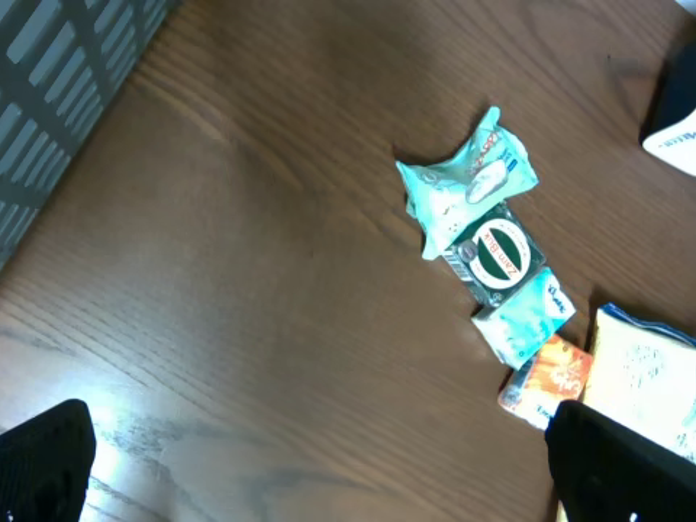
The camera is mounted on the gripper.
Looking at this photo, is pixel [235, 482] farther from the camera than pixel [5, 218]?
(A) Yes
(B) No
(A) Yes
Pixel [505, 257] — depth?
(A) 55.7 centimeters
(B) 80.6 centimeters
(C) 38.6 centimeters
(C) 38.6 centimeters
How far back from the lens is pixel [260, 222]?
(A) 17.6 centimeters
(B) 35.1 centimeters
(B) 35.1 centimeters
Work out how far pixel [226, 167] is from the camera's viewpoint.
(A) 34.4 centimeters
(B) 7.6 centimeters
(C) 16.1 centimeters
(A) 34.4 centimeters
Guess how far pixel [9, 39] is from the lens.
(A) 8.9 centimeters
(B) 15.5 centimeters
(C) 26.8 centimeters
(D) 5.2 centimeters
(B) 15.5 centimeters
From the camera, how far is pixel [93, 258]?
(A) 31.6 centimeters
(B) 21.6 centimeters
(A) 31.6 centimeters
